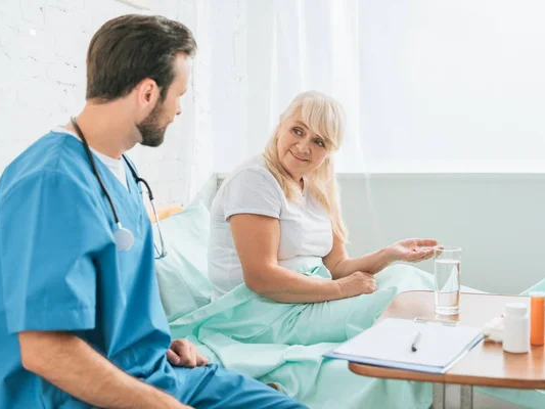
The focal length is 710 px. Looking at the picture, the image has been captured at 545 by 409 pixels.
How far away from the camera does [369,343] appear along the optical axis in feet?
3.86

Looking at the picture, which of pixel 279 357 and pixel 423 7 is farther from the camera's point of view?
pixel 423 7

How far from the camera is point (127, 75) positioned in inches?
45.8

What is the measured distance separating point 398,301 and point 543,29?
1508 mm

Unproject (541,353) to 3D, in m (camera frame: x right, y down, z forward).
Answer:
(0.44, 0.24, 1.16)

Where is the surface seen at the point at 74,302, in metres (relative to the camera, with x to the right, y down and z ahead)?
(-0.28, 0.14, 1.02)

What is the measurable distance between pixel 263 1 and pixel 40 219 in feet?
7.06

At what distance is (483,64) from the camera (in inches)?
105

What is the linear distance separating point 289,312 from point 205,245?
48cm

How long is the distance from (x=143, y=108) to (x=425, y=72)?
70.3 inches

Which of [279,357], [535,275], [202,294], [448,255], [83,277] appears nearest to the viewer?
[83,277]

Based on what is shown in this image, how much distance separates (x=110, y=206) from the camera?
3.83ft

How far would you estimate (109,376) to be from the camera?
3.41 feet

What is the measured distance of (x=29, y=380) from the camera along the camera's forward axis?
111 centimetres

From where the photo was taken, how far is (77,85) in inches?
82.3

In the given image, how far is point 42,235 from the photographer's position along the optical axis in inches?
40.2

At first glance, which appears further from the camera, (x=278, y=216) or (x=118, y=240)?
(x=278, y=216)

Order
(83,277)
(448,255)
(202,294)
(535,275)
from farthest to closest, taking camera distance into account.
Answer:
(535,275), (202,294), (448,255), (83,277)

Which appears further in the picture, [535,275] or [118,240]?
[535,275]

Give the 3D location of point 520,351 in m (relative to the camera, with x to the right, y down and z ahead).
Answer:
(0.40, 0.24, 1.15)

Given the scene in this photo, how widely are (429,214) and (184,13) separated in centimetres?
125

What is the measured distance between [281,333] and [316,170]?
0.55 metres

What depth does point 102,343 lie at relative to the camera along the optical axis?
115cm
